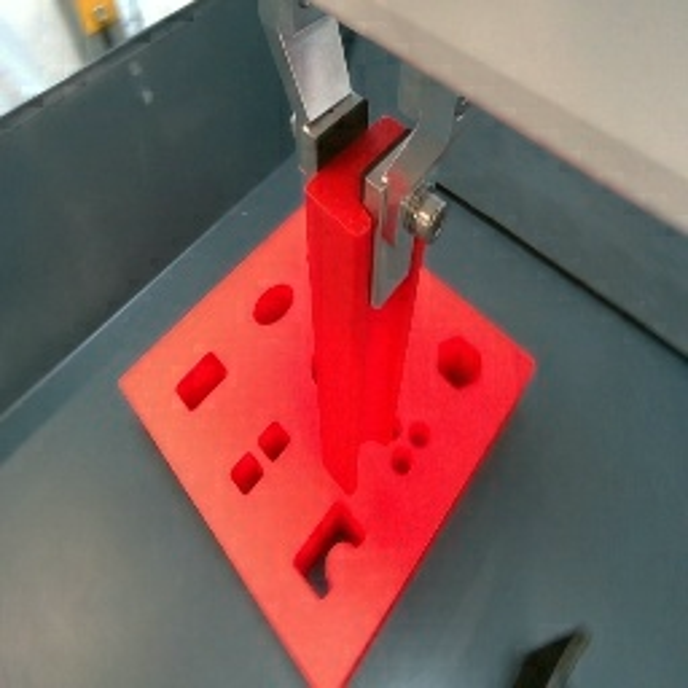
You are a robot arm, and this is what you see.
The front-to-back separation from pixel (342, 563) back to pixel (30, 420) is 0.105 meters.
The distance separating pixel (17, 283) and pixel (30, 420) is roughly 0.089 meters.
The depth of pixel (38, 296) is 0.360 meters.
From the viewpoint of this photo, pixel (611, 353) is 0.375 meters away.
In the real scene, pixel (353, 353) and pixel (342, 563) are separated by 0.138 meters, point to point.
Measured from the camera, the closer of pixel (151, 106) and pixel (353, 353) is pixel (353, 353).
